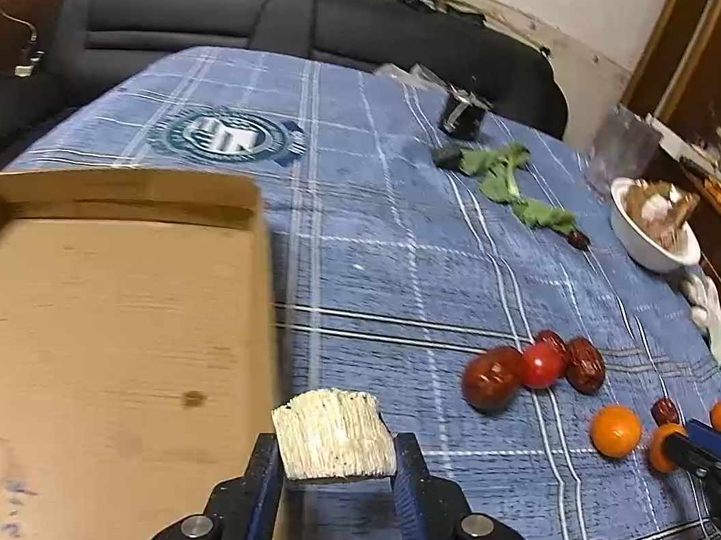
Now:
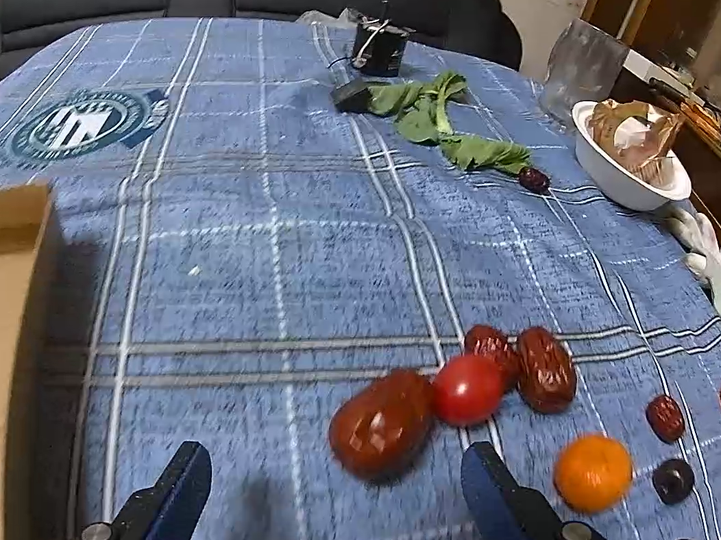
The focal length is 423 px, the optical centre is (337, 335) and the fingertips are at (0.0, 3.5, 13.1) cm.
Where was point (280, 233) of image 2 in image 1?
[415, 252]
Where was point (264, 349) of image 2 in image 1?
[412, 324]
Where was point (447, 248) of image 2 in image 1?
[521, 280]
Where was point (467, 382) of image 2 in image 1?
[541, 359]
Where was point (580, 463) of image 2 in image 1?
[609, 420]
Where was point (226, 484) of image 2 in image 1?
[396, 403]
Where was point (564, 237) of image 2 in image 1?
[598, 284]
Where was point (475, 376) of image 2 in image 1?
[546, 356]
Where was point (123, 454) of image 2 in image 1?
[326, 376]
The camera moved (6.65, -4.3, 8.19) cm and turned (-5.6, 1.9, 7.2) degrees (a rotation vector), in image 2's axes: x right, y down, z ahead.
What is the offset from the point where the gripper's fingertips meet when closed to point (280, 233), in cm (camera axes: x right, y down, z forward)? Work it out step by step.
Match in image 1: (415, 252)
Lens distortion: small
Without the rotation = (415, 252) rotated by (5.6, -1.9, -7.2) degrees = (389, 200)
Shift in x = 389 - 280 = 109 px
Pixels from centre = 389 - 337 = 52 px
Depth = (focal length * move right - pixels from centre * move ahead) / shift = (423 * 6.65 - 52 * 8.19) / 109 = (2812.95 - 425.88) / 109 = 2387.07 / 109 = 21.9 cm
Right of the camera ~ -3.0 cm
Down from the camera ~ -5.4 cm
From the fingertips = (right, down, depth) - fingertips = (-3.0, -5.4, 21.9) - (0.0, 3.5, 13.1) = (-3.0, -8.9, 8.8) cm
Between the fingers? no
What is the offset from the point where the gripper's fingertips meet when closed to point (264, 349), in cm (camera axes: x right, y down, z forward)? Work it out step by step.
Match in image 1: (412, 324)
Lens distortion: small
Without the rotation = (412, 324) rotated by (5.6, -1.9, -7.2) degrees = (394, 274)
Shift in x = 394 - 264 = 130 px
Pixels from centre = 394 - 337 = 57 px
Depth = (focal length * move right - pixels from centre * move ahead) / shift = (423 * 6.65 - 57 * 8.19) / 130 = (2812.95 - 466.83) / 130 = 2346.12 / 130 = 18.0 cm
Right of the camera = (x - centre x) * depth / focal length = (264 - 337) * 18.0 / 423 = -3.1 cm
Down from the camera = (y - centre y) * depth / focal length = (349 - 335) * 18.0 / 423 = 0.6 cm
From the fingertips = (right, down, depth) - fingertips = (-3.1, 0.6, 18.0) - (0.0, 3.5, 13.1) = (-3.1, -2.9, 4.9) cm
Between the fingers? no
